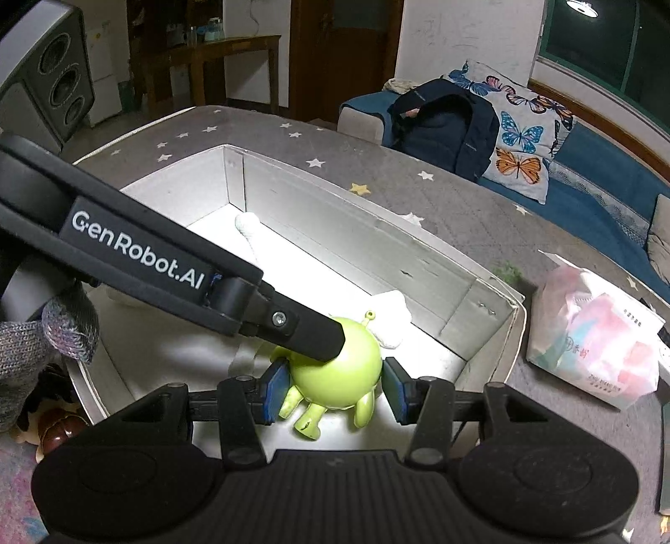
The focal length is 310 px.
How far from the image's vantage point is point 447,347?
8.25 inches

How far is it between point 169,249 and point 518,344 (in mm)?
155

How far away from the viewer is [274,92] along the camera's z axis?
2133 millimetres

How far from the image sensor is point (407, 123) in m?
1.03

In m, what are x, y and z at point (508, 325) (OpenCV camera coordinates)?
(0.097, 0.019, 0.155)

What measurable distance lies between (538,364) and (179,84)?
4359mm

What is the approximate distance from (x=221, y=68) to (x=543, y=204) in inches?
112.98

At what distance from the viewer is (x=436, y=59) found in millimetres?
1354

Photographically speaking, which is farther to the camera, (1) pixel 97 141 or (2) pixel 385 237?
(1) pixel 97 141

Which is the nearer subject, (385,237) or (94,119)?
(385,237)

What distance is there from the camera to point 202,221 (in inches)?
11.10

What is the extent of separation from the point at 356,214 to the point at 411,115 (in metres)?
1.04

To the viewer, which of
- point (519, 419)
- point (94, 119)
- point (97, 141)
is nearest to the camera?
point (519, 419)

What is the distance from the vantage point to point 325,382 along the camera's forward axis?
133mm

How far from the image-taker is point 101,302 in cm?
21.2

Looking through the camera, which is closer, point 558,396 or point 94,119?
point 558,396

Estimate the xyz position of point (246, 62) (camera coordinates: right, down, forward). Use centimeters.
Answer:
(-75.4, -194.2, 204.3)

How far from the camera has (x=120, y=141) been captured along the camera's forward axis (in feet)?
1.52

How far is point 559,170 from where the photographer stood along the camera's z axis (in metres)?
1.16

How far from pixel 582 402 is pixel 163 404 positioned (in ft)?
0.90

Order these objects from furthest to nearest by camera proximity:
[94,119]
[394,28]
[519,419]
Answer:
1. [94,119]
2. [394,28]
3. [519,419]

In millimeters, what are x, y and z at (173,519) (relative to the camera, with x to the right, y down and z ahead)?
(-26, 37, 35)

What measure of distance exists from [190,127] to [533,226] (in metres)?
0.59
